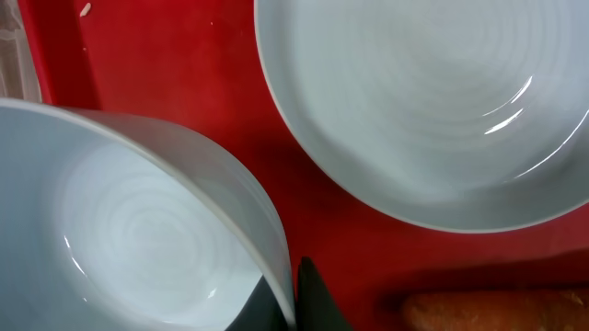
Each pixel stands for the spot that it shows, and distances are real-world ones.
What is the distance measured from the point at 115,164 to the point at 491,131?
0.164m

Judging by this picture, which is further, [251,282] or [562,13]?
[562,13]

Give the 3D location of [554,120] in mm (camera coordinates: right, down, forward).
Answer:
(126, -22, 144)

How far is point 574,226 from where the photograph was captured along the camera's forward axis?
5.77 inches

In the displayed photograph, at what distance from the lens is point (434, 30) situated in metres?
0.143

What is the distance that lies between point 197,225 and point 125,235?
3.0 centimetres

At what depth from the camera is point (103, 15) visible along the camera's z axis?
14.2 centimetres

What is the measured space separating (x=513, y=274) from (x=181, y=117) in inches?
7.11

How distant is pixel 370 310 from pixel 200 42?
15.4 centimetres

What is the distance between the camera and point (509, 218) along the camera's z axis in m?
0.127

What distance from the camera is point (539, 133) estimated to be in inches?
5.65

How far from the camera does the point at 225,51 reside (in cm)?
14.3

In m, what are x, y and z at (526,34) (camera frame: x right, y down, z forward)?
(0.113, -0.064, 0.143)

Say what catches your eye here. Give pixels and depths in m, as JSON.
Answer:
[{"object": "white-blue bowl", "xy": [138, 229], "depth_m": 0.114}]

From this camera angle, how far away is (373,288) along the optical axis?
0.146 meters

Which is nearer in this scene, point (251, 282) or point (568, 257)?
point (251, 282)

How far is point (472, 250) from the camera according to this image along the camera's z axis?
146 mm
